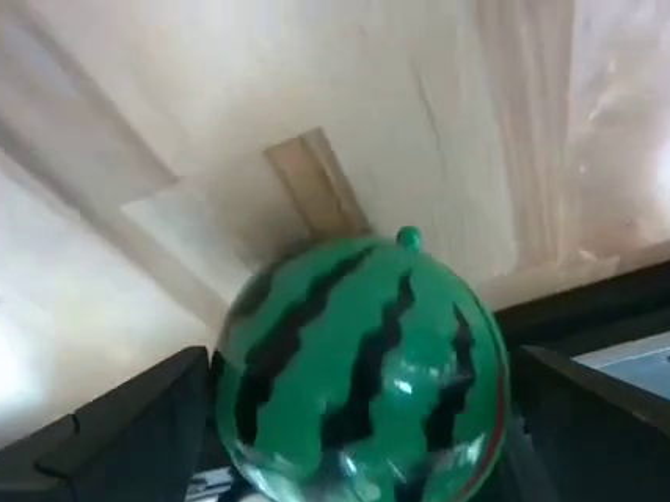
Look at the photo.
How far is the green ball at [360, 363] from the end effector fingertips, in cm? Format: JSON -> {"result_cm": 2.6}
